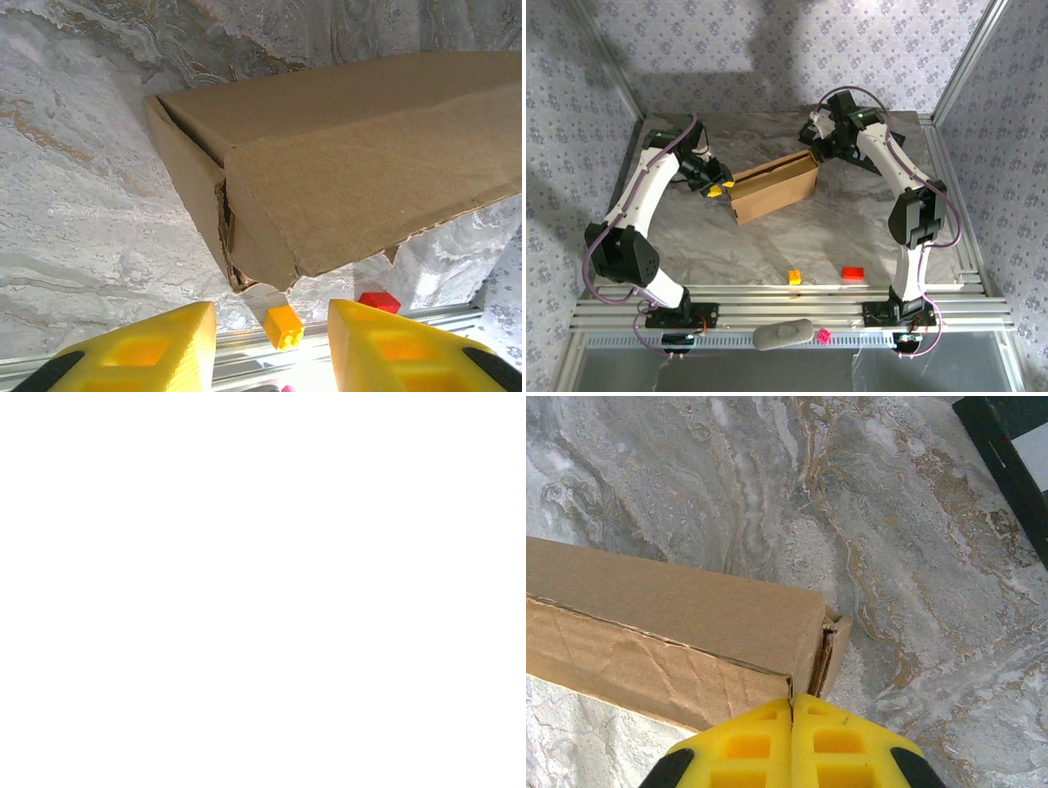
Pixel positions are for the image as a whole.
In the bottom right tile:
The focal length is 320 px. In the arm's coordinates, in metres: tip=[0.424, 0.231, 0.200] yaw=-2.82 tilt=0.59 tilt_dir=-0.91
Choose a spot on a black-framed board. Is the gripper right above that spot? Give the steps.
Black-framed board: pixel (1015, 445)
Spot straight below the gripper: (837, 655)
Gap right in the image ≈ 0.127 m
Gap up in the image ≈ 0.141 m
Image right, in the arm's axes = (cos(yaw), sin(yaw)) = (cos(-2.82), sin(-2.82)) = (-0.949, -0.316)
Image up, in the arm's axes = (-sin(yaw), cos(yaw)) = (0.316, -0.949)
Move = gap right × image right + gap up × image up = 0.127 × (-0.949, -0.316) + 0.141 × (0.316, -0.949) = (-0.076, -0.174) m
Goal = tip + move = (0.424, 0.231) + (-0.076, -0.174) = (0.348, 0.057) m
Distance to move = √((-0.076)² + (-0.174)²) = 0.190 m
Lined up (within 0.02 m)? 0.190 ≥ 0.02, so no
